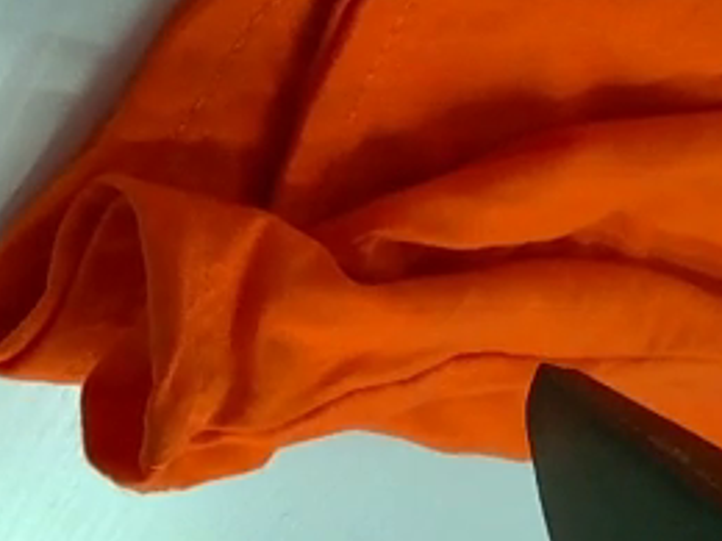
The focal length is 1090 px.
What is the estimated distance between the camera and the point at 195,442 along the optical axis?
6.52 inches

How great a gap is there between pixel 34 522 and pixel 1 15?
0.428 ft

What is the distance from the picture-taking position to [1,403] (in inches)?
7.78

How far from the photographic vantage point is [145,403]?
16.2 cm

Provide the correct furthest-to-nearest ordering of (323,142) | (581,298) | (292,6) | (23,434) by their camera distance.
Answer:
(581,298) > (23,434) > (323,142) > (292,6)

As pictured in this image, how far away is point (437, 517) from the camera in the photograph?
1.161 feet

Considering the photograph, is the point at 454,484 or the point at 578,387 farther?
the point at 454,484

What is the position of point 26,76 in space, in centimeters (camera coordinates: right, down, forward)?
(-4.7, -2.7, 14.9)

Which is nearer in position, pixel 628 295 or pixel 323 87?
pixel 323 87

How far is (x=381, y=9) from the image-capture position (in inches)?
6.41

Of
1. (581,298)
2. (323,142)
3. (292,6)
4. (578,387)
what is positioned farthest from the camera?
(581,298)

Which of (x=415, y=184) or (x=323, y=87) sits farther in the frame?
(x=415, y=184)

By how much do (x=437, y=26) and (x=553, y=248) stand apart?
85 mm

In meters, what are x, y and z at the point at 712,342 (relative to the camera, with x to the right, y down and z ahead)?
(0.093, 0.019, 0.306)

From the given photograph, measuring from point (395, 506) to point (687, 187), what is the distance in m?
0.143

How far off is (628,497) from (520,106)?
9.7cm

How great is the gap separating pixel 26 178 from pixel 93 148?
12 millimetres

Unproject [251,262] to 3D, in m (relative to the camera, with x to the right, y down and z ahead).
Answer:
(-0.017, -0.001, 0.164)

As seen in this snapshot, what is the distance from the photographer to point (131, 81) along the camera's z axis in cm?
15.8

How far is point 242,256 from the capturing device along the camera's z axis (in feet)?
0.532

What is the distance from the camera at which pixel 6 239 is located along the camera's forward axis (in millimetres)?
162

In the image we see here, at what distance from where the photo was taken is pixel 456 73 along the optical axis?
0.607 feet

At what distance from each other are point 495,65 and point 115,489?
12.6 centimetres
